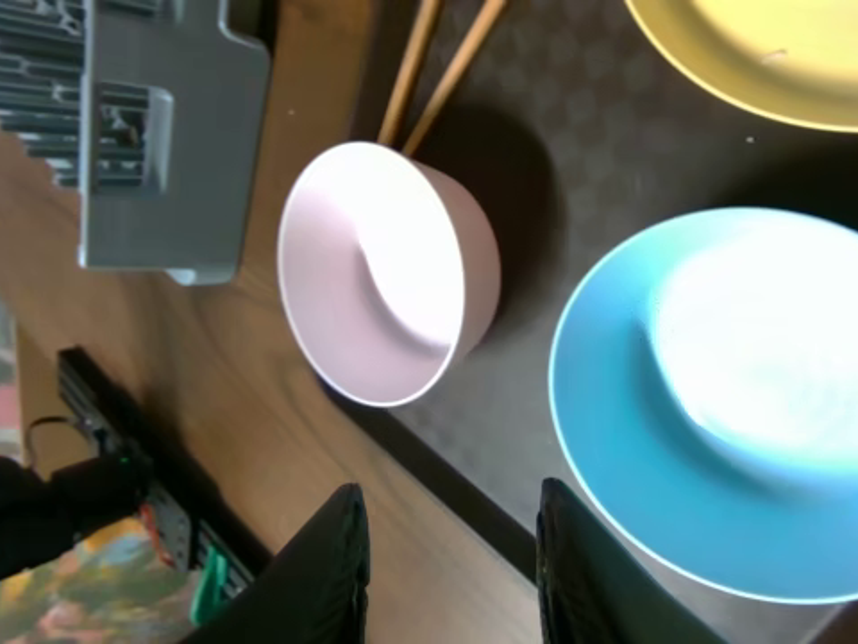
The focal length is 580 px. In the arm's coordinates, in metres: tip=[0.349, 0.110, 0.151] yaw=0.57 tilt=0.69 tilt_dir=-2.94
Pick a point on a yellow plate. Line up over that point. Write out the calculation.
Yellow plate: pixel (851, 65)
Spot straight below the gripper: (698, 347)
Gap right in the image ≈ 0.038 m
Gap up in the image ≈ 0.094 m
Image right, in the arm's axes = (cos(yaw), sin(yaw)) = (cos(0.57), sin(0.57)) = (0.842, 0.540)
Image up, in the arm's axes = (-sin(yaw), cos(yaw)) = (-0.540, 0.842)
Move = gap right × image right + gap up × image up = 0.038 × (0.842, 0.540) + 0.094 × (-0.540, 0.842) = (-0.019, 0.100) m
New position = tip + move = (0.349, 0.110) + (-0.019, 0.100) = (0.330, 0.210) m
Distance to move = √((-0.019)² + 0.100²) = 0.102 m
Lined up already (within 0.02 m)? 0.102 ≥ 0.02, so no
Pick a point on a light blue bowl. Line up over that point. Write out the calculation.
Light blue bowl: pixel (780, 548)
Spot straight below the gripper: (698, 347)
Gap right in the image ≈ 0.038 m
Gap up in the image ≈ -0.056 m
Image right, in the arm's axes = (cos(yaw), sin(yaw)) = (cos(0.57), sin(0.57)) = (0.842, 0.540)
Image up, in the arm's axes = (-sin(yaw), cos(yaw)) = (-0.540, 0.842)
Move = gap right × image right + gap up × image up = 0.038 × (0.842, 0.540) + (-0.056) × (-0.540, 0.842) = (0.062, -0.027) m
New position = tip + move = (0.349, 0.110) + (0.062, -0.027) = (0.411, 0.083) m
Distance to move = √(0.062² + (-0.027)²) = 0.068 m
Lined up already (within 0.02 m)? 0.068 ≥ 0.02, so no
